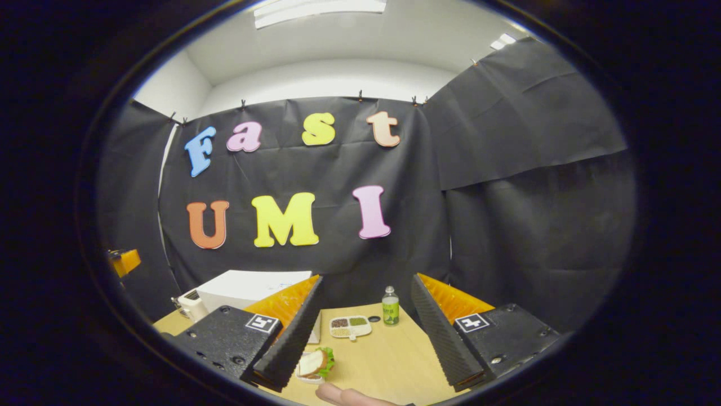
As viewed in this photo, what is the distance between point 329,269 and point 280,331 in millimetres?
843

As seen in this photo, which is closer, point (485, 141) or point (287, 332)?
point (287, 332)

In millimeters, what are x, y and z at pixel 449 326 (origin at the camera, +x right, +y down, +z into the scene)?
(45, 68, 63)

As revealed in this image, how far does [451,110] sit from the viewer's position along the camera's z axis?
812 millimetres

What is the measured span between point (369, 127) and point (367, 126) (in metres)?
0.014

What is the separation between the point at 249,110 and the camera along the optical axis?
2.790ft

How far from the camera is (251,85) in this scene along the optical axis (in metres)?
0.900

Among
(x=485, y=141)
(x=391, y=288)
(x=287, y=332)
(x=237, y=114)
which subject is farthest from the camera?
(x=237, y=114)

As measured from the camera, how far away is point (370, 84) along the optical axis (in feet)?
3.644

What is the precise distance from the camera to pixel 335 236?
0.889 m

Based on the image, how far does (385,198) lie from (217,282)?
3.011 feet

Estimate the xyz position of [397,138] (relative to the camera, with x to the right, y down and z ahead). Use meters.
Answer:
(0.229, -0.464, 1.012)

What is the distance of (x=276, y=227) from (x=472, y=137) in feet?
3.706

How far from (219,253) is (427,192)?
1.262m

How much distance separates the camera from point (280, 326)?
6.6 centimetres

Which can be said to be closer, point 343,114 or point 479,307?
point 479,307

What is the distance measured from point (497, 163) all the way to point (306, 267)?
1.073 meters

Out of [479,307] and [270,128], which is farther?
[270,128]

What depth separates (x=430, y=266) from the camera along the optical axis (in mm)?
944

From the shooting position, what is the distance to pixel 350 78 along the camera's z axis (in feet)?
3.585

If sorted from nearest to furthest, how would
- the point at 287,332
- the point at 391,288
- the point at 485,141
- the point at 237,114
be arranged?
the point at 287,332
the point at 391,288
the point at 485,141
the point at 237,114

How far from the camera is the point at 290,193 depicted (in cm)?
89.0

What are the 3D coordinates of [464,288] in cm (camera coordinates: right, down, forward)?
(59.4, 53.0, 80.5)
